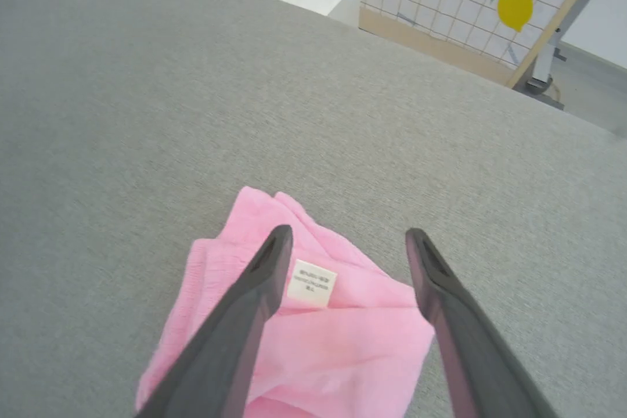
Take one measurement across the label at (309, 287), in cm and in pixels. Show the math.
Actual size ≈ 2.3 cm
Opposite edges: (305, 302), (317, 266)
Size in pixels = √((317 - 305)² + (302 - 266)²) = 38 px
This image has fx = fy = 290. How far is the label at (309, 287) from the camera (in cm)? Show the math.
Depth = focal length × actual size / size in pixels = 290 × 2.3 / 38 = 17.6 cm
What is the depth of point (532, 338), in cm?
19.8
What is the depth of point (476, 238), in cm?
22.3
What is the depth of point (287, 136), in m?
0.252
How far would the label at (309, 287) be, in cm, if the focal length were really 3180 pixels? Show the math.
Depth = focal length × actual size / size in pixels = 3180 × 2.3 / 38 = 192.5 cm
